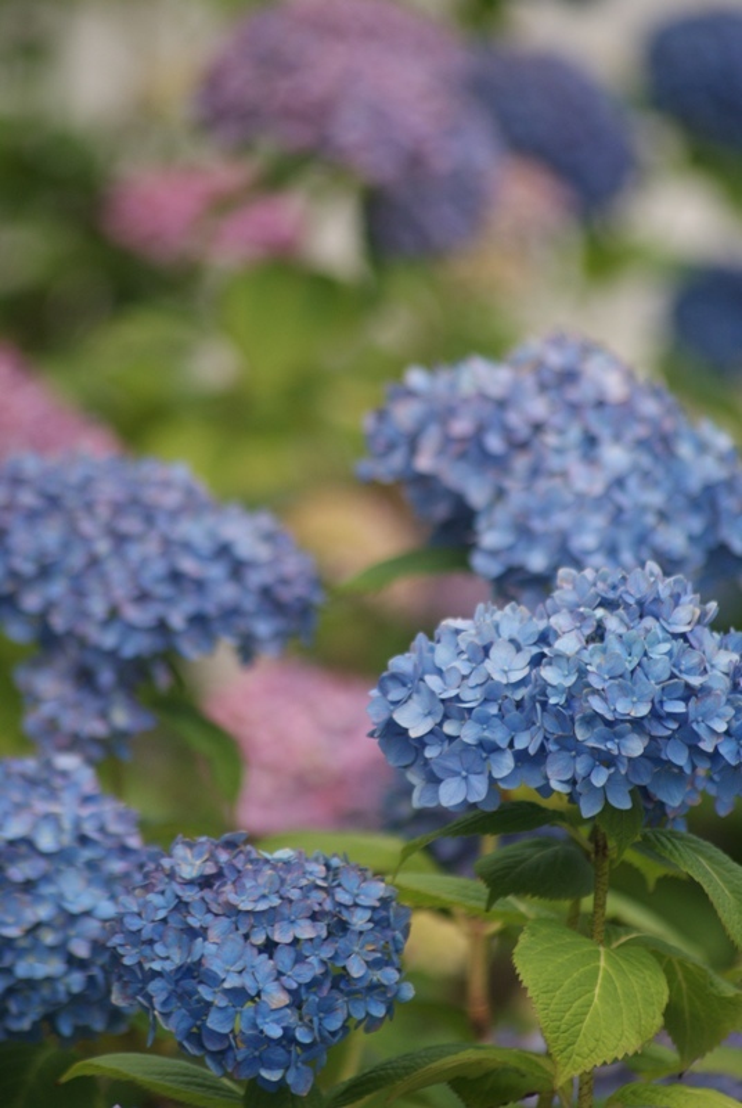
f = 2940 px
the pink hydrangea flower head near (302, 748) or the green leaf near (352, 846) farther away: the pink hydrangea flower head
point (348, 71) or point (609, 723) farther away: point (348, 71)
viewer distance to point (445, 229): 2.19 m
